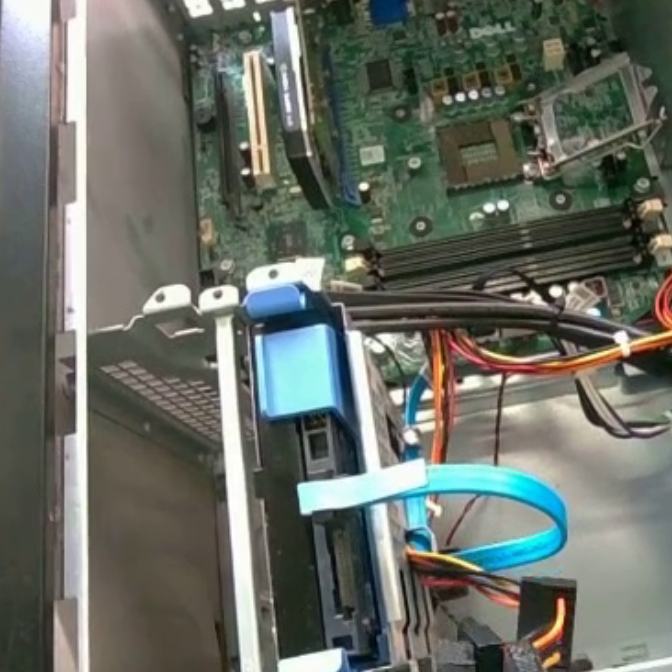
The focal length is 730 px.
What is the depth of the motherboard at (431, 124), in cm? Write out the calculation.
Real span ≈ 25.8 cm
Endpoints: (194, 104), (646, 143)
Span in pixels = √((646 − 194)² + (143 − 104)²) = 454 px
Depth = focal length × real span ÷ span in pixels = 730 × 25.8 ÷ 454 = 41.5 cm
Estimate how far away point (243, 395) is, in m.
0.218
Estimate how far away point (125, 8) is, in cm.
36.5
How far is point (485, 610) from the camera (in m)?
0.327
